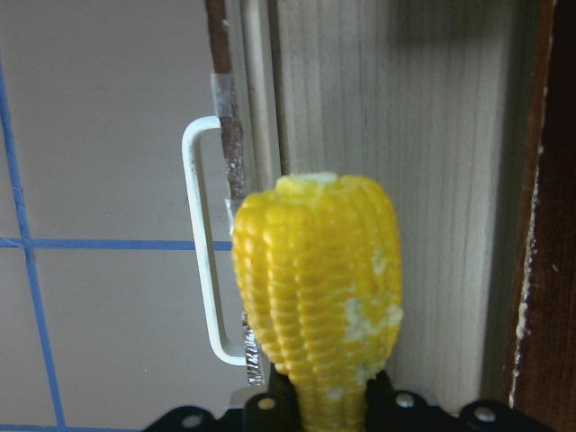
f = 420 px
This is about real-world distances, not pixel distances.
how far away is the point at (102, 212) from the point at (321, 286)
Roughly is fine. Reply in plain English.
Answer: It's about 37 cm.
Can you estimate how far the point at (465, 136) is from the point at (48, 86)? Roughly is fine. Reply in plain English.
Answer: It comes to 37 cm.
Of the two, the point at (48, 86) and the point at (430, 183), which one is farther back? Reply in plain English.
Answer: Farther: the point at (48, 86)
